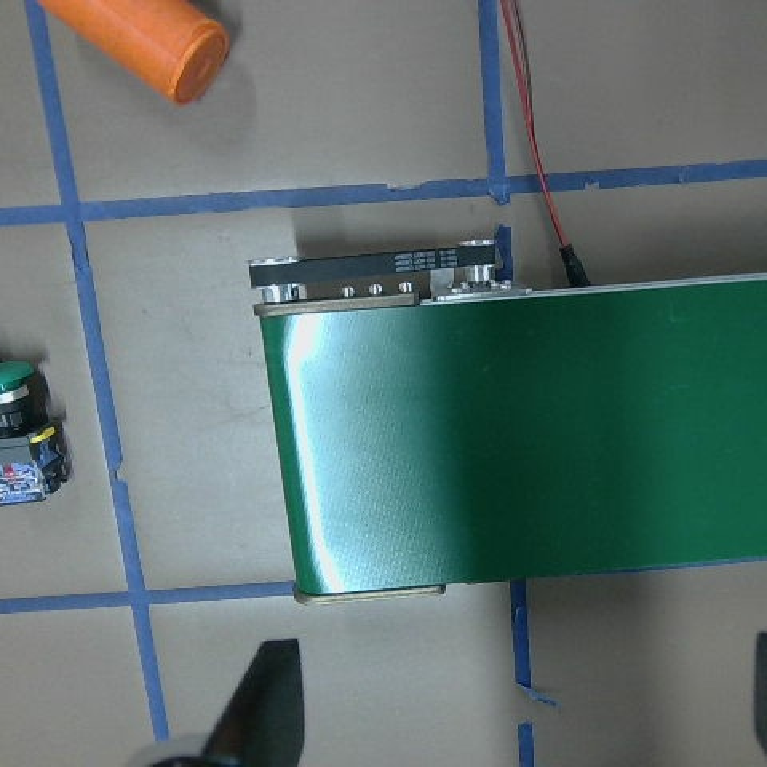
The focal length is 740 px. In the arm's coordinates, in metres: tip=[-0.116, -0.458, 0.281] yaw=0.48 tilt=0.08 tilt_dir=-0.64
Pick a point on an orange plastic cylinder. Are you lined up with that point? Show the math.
Orange plastic cylinder: pixel (163, 40)
Where the gripper would land: (476, 421)
Error right in the image ≈ -0.145 m
Error up in the image ≈ 0.186 m
Image right, in the arm's axes = (cos(yaw), sin(yaw)) = (cos(0.48), sin(0.48)) = (0.887, 0.462)
Image up, in the arm's axes = (-sin(yaw), cos(yaw)) = (-0.462, 0.887)
Move = error right * image right + error up * image up = -0.145 * (0.887, 0.462) + 0.186 * (-0.462, 0.887) = (-0.215, 0.098) m
Goal = tip + move = (-0.116, -0.458) + (-0.215, 0.098) = (-0.331, -0.360) m
Length of the move = sqrt((-0.215)^2 + 0.098^2) = 0.236 m
Lined up (within 0.02 m)? 0.236 >= 0.02, so no
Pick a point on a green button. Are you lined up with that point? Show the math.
Green button: pixel (3, 376)
Where the gripper would land: (476, 421)
Error right in the image ≈ -0.257 m
Error up in the image ≈ 0.022 m
Image right, in the arm's axes = (cos(yaw), sin(yaw)) = (cos(0.48), sin(0.48)) = (0.887, 0.462)
Image up, in the arm's axes = (-sin(yaw), cos(yaw)) = (-0.462, 0.887)
Move = error right * image right + error up * image up = -0.257 * (0.887, 0.462) + 0.022 * (-0.462, 0.887) = (-0.238, -0.099) m
Goal = tip + move = (-0.116, -0.458) + (-0.238, -0.099) = (-0.354, -0.557) m
Length of the move = sqrt((-0.238)^2 + (-0.099)^2) = 0.258 m
Lined up (within 0.02 m)? 0.258 >= 0.02, so no
